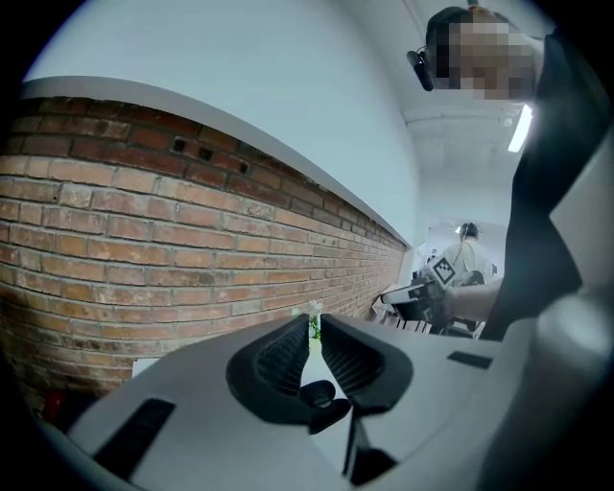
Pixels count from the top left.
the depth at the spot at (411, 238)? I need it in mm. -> Approximately 2115 mm
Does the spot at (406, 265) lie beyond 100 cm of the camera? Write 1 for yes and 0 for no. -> 1
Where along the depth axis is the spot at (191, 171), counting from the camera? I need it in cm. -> Approximately 29.9 cm
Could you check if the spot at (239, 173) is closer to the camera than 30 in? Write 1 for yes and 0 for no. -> 1
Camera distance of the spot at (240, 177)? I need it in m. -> Approximately 0.398 m
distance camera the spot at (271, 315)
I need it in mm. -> Approximately 568 mm
